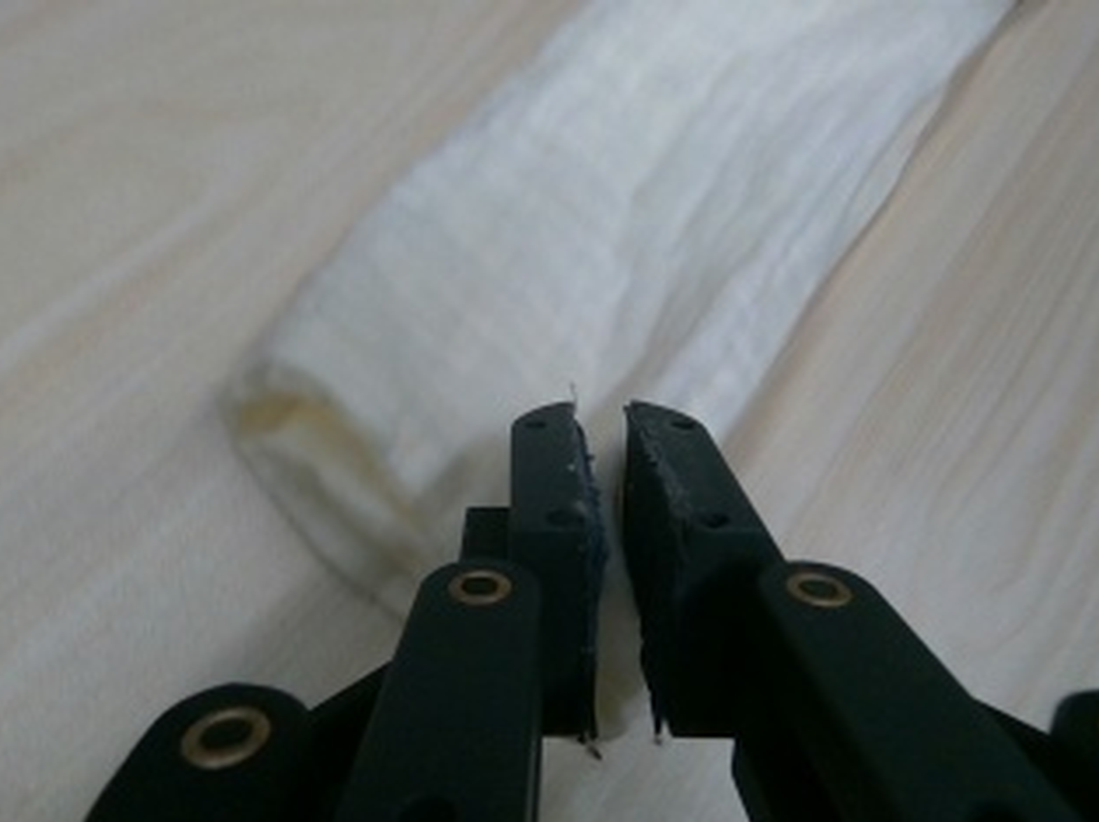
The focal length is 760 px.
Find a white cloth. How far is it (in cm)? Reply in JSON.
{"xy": [593, 253], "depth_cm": 15.3}
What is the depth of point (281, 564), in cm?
12.1
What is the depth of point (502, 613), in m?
0.068
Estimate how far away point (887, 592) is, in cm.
13.4
